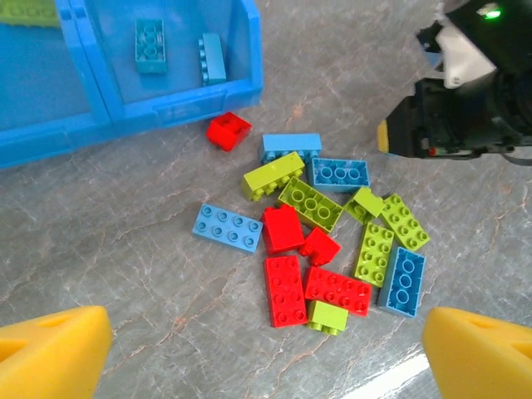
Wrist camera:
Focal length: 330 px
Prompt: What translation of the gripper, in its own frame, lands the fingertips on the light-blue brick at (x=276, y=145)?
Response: 10 mm to the right, 26 mm down and 266 mm forward

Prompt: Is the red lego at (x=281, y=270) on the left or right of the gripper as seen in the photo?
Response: Right

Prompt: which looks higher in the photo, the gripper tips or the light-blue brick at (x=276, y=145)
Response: The light-blue brick at (x=276, y=145)

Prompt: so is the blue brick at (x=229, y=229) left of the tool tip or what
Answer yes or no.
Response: Yes

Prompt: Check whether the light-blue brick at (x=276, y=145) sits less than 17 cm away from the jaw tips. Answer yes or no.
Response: No

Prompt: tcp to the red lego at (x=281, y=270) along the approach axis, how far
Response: 184 mm

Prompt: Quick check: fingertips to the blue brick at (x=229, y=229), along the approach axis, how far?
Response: 205 mm

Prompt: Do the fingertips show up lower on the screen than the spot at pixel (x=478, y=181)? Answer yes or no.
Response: Yes

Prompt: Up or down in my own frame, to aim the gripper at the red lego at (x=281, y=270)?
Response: Down

